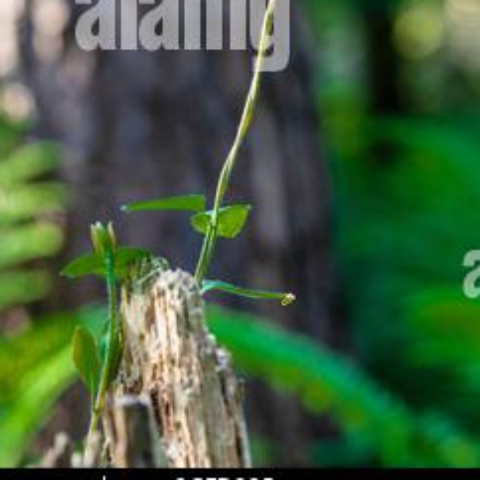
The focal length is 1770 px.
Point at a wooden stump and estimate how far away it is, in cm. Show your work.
Position in the image: (177, 379)
Edge pixels: (149, 280), (203, 467)
Apparent size = sqrt((203 - 149)^2 + (467 - 280)^2) = 195 px
True size ≈ 7.4 cm
Distance from the camera = focal length * true size / apparent size = 1770 * 7.4 / 195 = 67.2 cm
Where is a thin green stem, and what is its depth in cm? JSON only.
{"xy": [268, 8], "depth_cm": 64.8}
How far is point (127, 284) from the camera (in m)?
0.69
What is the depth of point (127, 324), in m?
0.69
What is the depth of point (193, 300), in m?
0.67
